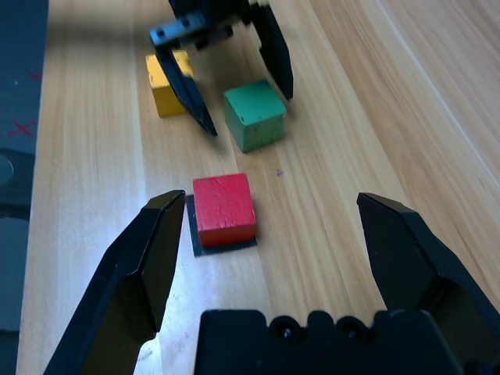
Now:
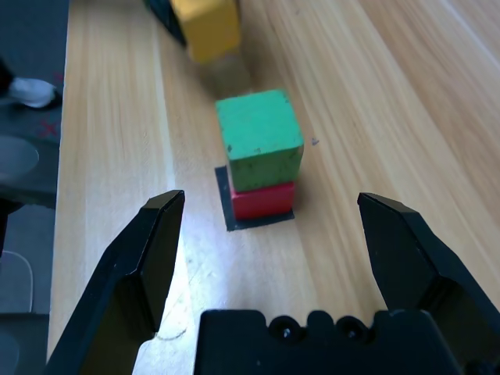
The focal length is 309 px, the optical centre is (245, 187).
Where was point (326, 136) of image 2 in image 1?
[290, 167]
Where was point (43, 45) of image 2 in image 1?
[20, 44]
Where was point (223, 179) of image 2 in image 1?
[192, 207]
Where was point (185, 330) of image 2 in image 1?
[152, 352]
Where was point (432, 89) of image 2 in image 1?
[387, 126]
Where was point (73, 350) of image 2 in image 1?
on the gripper
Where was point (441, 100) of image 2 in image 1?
[395, 137]
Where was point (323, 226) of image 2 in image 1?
[283, 253]
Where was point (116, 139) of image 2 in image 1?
[92, 163]
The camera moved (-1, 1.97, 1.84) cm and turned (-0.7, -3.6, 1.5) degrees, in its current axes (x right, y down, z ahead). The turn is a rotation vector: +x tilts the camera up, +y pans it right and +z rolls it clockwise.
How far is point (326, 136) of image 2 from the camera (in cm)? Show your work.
Same point in image 1: (290, 167)
Lens distortion: small
Without the rotation = (290, 167) rotated by (0.7, 3.6, -1.5) degrees = (309, 162)
Disparity in y = 162 - 136 = 26 px
Pixels from centre = 162 - 187 = -25 px
Depth = (focal length · move down - pixels from centre · move ahead) / disparity = (309 · 1.97 - (-25) · 1.84) / 26 = (608.73 - (-46)) / 26 = 654.73 / 26 = 25.2 cm
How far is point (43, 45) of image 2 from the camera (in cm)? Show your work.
Same point in image 1: (20, 44)
Lens distortion: small
Without the rotation = (20, 44) rotated by (0.7, 3.6, -1.5) degrees = (44, 51)
Disparity in y = 51 - 45 = 6 px, too small to triangulate
Estimated depth ≈ 152.7 cm
